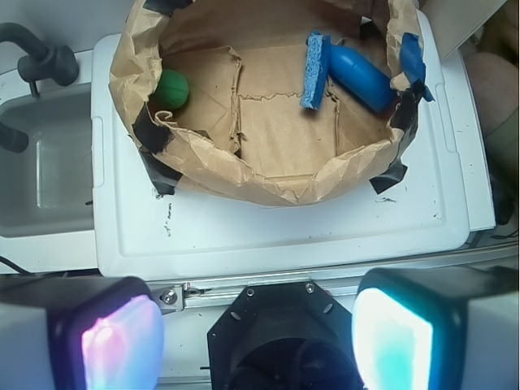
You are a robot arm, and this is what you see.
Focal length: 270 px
**Question:** Seen from the camera, which is farther off, the crumpled brown paper bowl at [268, 186] or the grey tub at [41, 162]?
**Answer:** The grey tub is further.

**Question:** Distance from the grey tub at [41, 162] to the crumpled brown paper bowl at [268, 186]? A rough figure will do.
**Answer:** I'd say 367mm.

**Question:** From this vantage point, how far off is the blue sponge at [314, 71]? A rough figure will do.
**Answer:** Depth: 257mm.

**Question:** teleop here, will the blue sponge at [314, 71] fit between the pads at 8.9mm open? (Y/N)
**Answer:** N

**Question:** From the image, estimate how long the blue sponge at [314, 71] really is. A rough figure will do.
**Answer:** Roughly 72mm at its longest.

**Question:** How far would I have to move to get from the blue sponge at [314, 71] to the green ball at [172, 89] in a straight line? A rough figure will do.
**Answer:** They're about 141mm apart.

